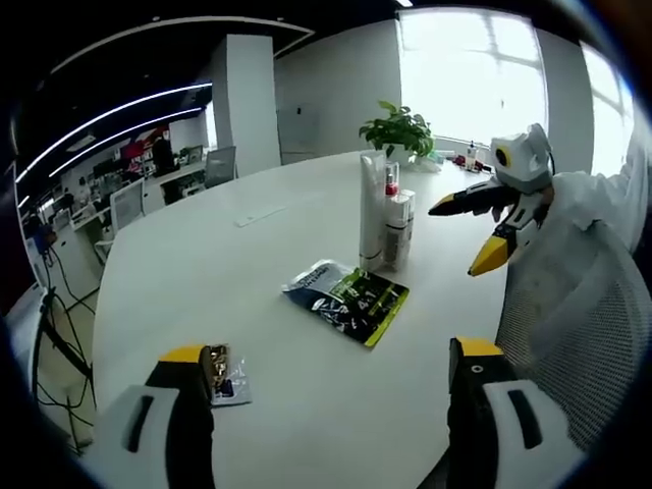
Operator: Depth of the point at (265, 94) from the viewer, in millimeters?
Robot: 2332mm
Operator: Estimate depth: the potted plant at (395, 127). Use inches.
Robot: 35.7in
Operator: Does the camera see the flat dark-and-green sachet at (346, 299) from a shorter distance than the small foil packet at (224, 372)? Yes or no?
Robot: No
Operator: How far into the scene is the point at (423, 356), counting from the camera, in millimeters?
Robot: 205mm
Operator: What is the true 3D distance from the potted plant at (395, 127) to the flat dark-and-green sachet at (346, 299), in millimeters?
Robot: 940mm
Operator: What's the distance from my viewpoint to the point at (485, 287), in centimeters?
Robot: 27.9cm
